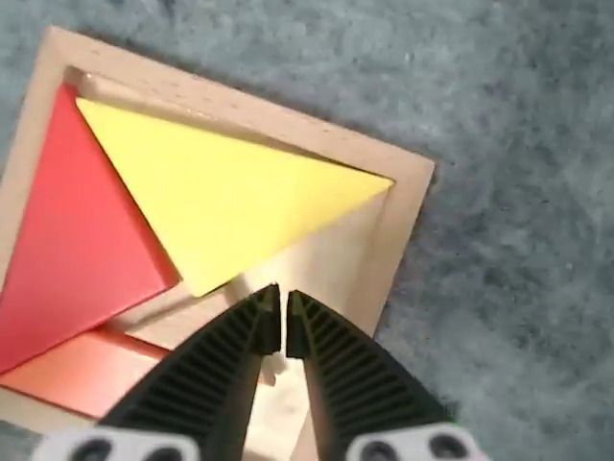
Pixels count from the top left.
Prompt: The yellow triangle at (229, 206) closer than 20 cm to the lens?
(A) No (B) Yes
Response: B

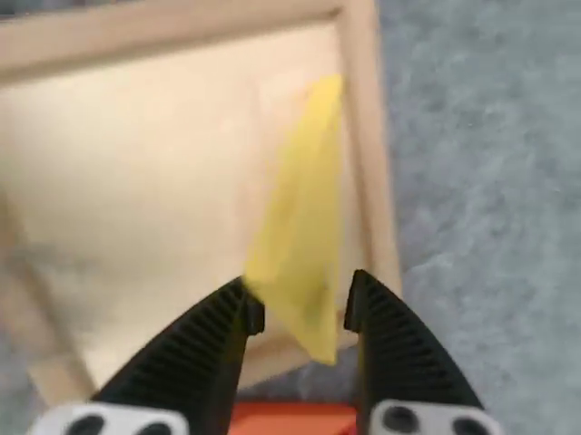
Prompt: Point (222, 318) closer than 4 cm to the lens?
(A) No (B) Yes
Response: A

